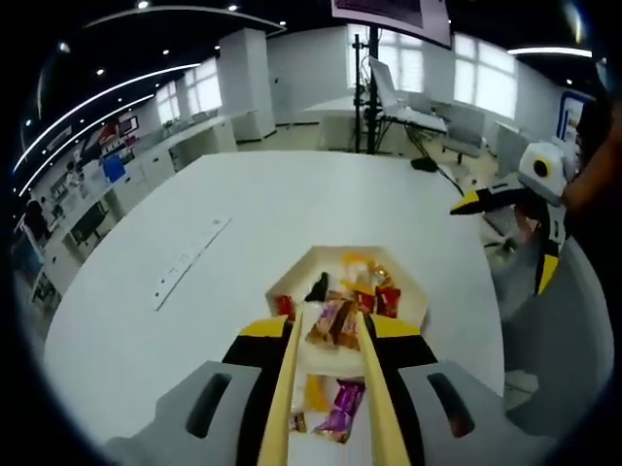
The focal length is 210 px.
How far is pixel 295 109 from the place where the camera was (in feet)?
13.247

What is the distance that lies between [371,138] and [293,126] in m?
4.234

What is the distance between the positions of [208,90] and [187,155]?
8.703 feet

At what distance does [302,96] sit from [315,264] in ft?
15.160

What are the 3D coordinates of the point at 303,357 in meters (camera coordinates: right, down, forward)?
(-0.028, 0.157, 0.217)

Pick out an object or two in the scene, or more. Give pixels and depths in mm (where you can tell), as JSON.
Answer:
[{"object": "white round table", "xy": [244, 223], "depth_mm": 445}, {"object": "hexagonal cream tray", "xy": [413, 291], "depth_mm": 265}, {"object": "white power strip", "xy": [190, 264], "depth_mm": 351}, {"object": "yellow candy", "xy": [312, 392], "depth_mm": 170}, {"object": "purple candy", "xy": [339, 413]}, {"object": "brown-wrapped candy", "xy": [330, 322], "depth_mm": 234}]

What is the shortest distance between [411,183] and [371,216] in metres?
0.208

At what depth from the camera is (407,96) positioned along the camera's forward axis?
3.322 metres

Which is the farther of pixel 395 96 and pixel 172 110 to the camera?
pixel 172 110

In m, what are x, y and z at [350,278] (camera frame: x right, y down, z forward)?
(0.035, 0.069, 0.291)

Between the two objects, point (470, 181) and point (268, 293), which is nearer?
point (268, 293)

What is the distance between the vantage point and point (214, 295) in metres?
0.298

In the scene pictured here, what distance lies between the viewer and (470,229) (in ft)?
1.255

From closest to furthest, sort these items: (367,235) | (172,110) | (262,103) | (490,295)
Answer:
1. (490,295)
2. (367,235)
3. (262,103)
4. (172,110)

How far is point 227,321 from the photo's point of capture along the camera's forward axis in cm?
26.3

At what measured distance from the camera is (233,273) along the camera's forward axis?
33.6cm

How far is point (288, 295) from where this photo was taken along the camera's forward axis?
288 millimetres

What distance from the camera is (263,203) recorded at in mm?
505
